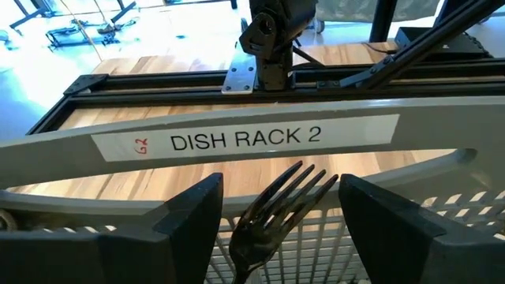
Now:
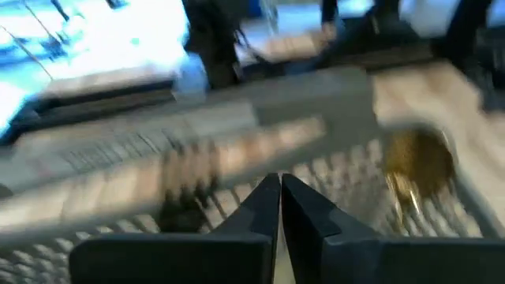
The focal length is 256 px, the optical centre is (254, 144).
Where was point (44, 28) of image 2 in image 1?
[102, 15]
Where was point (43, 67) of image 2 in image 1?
[96, 51]
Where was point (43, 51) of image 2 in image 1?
[98, 36]
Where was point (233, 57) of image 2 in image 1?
[288, 58]
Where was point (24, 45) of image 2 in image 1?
[83, 28]
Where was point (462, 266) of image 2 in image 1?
on the gripper
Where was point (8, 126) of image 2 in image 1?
[63, 97]
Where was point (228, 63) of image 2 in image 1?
[282, 64]
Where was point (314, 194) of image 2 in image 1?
on the gripper
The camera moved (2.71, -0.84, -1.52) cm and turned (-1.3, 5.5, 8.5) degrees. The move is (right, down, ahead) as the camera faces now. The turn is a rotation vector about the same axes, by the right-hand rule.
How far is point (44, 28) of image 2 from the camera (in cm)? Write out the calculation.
In image 1: (102, 15)
Lens distortion: small
Without the rotation = (102, 15) rotated by (1.3, -5.5, -8.5) degrees = (45, 26)
Parallax in y = 26 − 28 = -2 px, too small to triangulate
Depth ≈ 251.4 cm
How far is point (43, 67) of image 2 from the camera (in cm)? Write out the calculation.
In image 1: (96, 51)
Lens distortion: small
Without the rotation = (96, 51) rotated by (1.3, -5.5, -8.5) degrees = (45, 66)
Parallax in x = 45 − 43 = 2 px, too small to triangulate
Depth ≈ 217.5 cm
